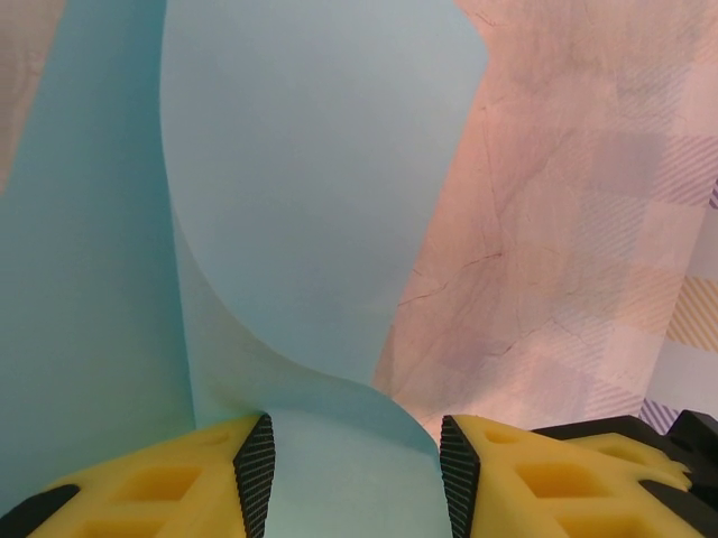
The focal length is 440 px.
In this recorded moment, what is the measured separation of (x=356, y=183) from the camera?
10.9 cm

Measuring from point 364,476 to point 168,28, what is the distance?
0.135 metres

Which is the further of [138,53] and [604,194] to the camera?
[604,194]

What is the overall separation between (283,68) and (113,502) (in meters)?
0.079

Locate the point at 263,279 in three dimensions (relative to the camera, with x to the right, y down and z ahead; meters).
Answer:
(-0.020, 0.002, 0.097)

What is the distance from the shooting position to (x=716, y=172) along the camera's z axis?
48.1 cm

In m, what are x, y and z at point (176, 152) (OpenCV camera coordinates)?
(-0.031, -0.021, 0.077)

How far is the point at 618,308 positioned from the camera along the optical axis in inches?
13.07

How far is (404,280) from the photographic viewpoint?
0.133 m

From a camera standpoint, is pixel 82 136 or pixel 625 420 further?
pixel 625 420

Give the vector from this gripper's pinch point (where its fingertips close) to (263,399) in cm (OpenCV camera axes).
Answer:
(-2.2, -0.4, 1.3)

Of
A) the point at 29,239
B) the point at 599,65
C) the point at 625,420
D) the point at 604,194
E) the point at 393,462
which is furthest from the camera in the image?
the point at 604,194

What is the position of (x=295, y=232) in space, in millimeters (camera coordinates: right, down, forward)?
(-13, -9, 100)

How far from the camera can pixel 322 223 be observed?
10.5 cm

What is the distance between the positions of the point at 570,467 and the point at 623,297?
1.040 ft

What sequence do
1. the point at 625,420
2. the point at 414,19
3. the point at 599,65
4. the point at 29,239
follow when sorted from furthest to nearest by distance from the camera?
the point at 599,65, the point at 625,420, the point at 414,19, the point at 29,239

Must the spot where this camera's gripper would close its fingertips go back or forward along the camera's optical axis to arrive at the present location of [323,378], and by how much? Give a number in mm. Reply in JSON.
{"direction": "forward", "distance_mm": 26}

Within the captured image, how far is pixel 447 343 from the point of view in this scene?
0.529ft

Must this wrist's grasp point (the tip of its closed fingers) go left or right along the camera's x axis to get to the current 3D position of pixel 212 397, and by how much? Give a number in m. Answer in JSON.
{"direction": "left", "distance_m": 0.031}

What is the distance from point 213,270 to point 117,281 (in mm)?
18

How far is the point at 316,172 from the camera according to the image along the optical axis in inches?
3.92

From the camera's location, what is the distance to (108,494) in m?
0.060

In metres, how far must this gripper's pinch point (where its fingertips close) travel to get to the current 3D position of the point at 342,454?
0.046

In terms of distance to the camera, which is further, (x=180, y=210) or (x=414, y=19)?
(x=414, y=19)

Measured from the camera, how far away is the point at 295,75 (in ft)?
0.293

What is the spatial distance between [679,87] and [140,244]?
0.352 m

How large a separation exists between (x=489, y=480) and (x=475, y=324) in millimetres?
113
